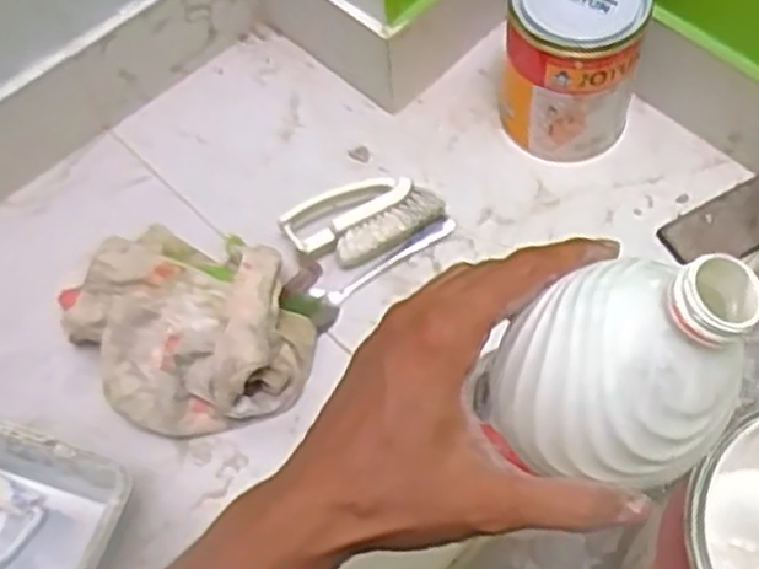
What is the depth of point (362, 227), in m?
0.72
